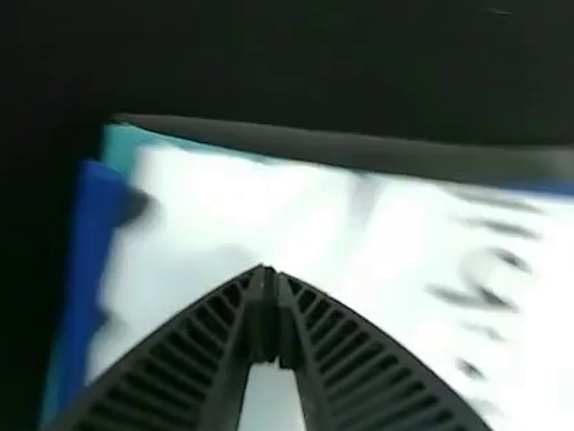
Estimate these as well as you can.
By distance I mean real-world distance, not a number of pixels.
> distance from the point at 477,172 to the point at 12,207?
about 0.16 metres
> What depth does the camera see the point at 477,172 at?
about 0.23 metres
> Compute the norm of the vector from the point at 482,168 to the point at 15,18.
about 0.17 metres
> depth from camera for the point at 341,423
about 0.09 metres
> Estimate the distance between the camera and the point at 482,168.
about 0.23 metres
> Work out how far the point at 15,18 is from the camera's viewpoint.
about 0.21 metres
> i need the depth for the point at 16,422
about 0.18 metres
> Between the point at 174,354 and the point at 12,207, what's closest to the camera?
the point at 174,354
